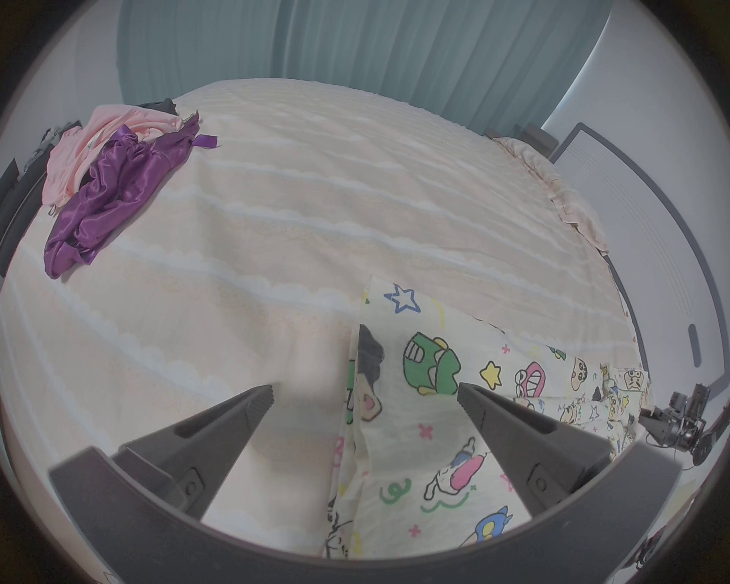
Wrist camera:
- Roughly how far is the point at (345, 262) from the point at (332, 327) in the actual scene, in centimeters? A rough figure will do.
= 6
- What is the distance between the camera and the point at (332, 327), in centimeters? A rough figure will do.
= 13
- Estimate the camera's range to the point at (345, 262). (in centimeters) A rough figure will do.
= 16
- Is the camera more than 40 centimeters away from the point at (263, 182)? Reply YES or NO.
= NO
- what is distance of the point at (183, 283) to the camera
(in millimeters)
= 116
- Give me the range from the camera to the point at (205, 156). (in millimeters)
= 190
